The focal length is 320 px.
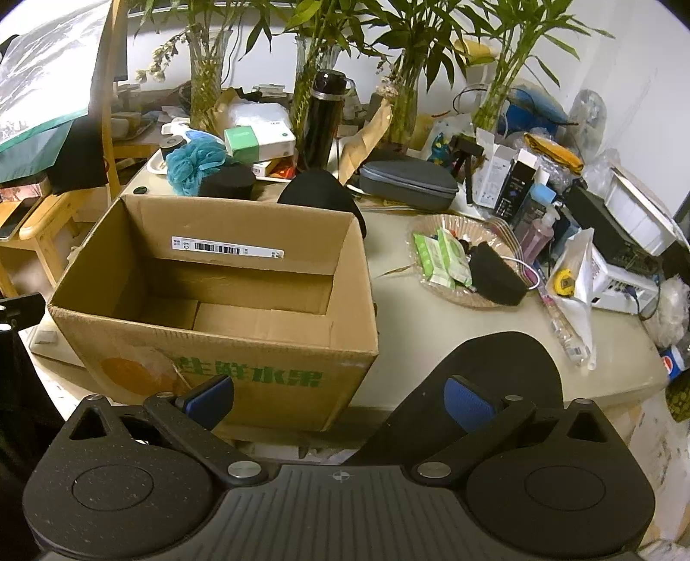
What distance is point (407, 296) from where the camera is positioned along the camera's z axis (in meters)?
0.496

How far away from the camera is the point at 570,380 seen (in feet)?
1.483

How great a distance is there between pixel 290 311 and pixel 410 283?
20.5 cm

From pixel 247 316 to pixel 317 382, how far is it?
0.201 metres

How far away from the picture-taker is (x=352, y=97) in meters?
0.915

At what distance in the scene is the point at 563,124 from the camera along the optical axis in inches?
35.49

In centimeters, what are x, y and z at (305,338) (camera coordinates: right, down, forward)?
(-4.5, 4.9, 40.6)

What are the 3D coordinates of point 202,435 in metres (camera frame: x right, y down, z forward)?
(-0.033, 0.032, 0.067)

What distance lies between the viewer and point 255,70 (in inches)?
38.78

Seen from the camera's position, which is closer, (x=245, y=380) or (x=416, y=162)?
(x=245, y=380)

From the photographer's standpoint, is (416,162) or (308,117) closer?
(308,117)

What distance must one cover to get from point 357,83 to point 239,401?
1170mm

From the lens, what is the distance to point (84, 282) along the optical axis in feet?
0.736

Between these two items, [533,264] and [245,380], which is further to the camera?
[533,264]

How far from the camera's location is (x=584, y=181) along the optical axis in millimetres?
575

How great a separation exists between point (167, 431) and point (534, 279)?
0.622 metres

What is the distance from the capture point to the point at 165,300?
15.08 inches

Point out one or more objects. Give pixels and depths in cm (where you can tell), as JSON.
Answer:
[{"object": "teal bath pouf", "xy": [194, 162], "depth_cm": 48.3}, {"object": "grey case", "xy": [408, 184], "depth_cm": 58.7}, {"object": "shallow dish", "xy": [436, 225]}, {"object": "black flask", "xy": [321, 119], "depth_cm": 54.6}, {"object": "black round sponge", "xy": [227, 182], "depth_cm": 47.5}, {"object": "empty cardboard box", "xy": [276, 367], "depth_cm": 22.1}]
